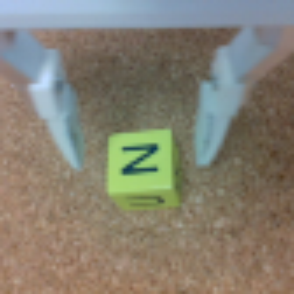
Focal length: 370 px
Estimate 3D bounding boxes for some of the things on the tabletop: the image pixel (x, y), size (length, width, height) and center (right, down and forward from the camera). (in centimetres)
1. yellow-green letter cube: [141, 166]; [3.6, 3.5, 3.7]; [0.1, 1.5, 20.8] cm

